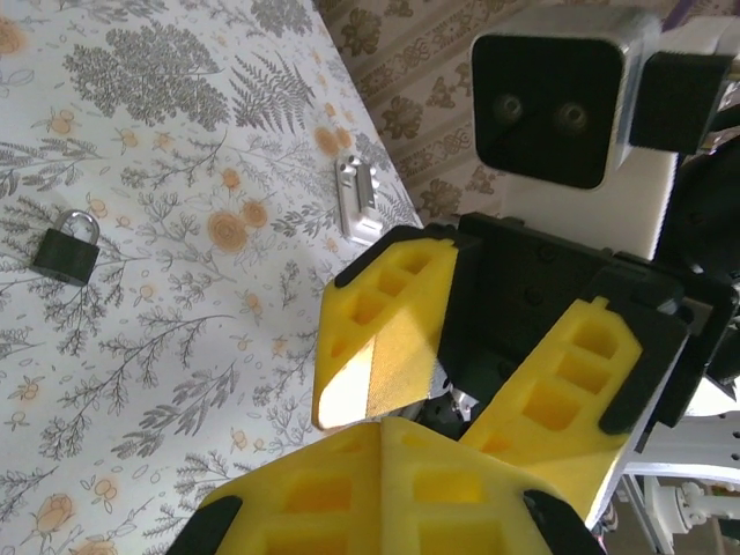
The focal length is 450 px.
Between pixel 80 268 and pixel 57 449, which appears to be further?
pixel 80 268

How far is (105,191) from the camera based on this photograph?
12.88 inches

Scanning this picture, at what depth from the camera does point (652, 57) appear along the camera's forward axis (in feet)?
0.354

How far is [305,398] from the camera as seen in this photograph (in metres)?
0.418

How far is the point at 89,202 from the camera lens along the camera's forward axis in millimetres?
316

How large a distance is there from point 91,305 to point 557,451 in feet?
1.008

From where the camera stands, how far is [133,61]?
14.83 inches

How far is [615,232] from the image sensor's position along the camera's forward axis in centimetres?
14.1

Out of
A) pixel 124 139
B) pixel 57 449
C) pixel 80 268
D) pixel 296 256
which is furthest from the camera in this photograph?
pixel 296 256

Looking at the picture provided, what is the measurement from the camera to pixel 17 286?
26.9cm

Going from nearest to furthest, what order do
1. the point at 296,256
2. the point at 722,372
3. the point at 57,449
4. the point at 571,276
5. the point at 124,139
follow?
1. the point at 571,276
2. the point at 722,372
3. the point at 57,449
4. the point at 124,139
5. the point at 296,256

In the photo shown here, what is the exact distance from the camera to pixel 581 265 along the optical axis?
135 millimetres

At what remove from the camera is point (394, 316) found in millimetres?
122

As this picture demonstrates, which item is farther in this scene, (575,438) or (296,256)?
(296,256)

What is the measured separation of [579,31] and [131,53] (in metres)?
0.394

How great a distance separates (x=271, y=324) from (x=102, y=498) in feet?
0.599

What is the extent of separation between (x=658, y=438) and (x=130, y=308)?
44.1cm

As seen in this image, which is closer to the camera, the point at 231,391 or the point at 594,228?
the point at 594,228

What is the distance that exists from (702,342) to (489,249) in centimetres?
6.8

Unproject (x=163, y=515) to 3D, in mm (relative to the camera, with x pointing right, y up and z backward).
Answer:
(-139, -156, -295)

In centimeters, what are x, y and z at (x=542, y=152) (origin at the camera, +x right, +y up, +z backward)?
(5.0, 3.7, -13.3)

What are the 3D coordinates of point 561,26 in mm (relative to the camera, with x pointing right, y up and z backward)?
(47, 64, -112)

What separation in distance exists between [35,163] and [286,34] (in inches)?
14.61
